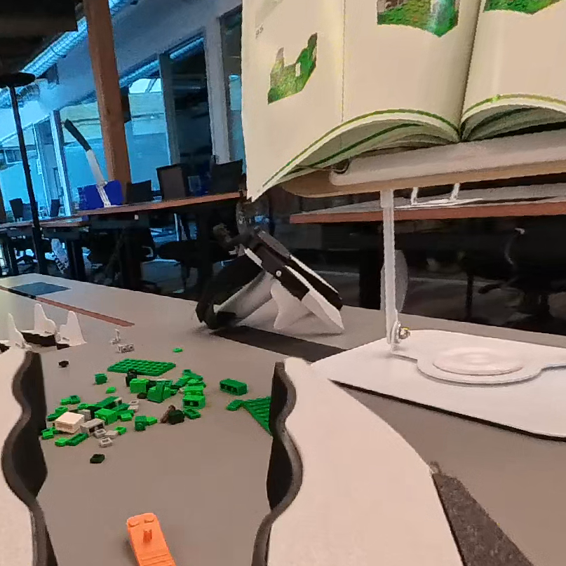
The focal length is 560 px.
When the spot at (555,548) and the spot at (334,41) are compared by distance to the camera, the closer is the spot at (555,548).
A string stretched from the spot at (389,149) to the spot at (503,250) would measure 145.0 centimetres.
From the lens, the spot at (503,250) is about 180.9 centimetres away.
Comparing the spot at (369,334) with the spot at (389,149), the nearer to the camera is the spot at (389,149).
Along the camera's viewing axis, the spot at (45,303) is 116.3 centimetres out.
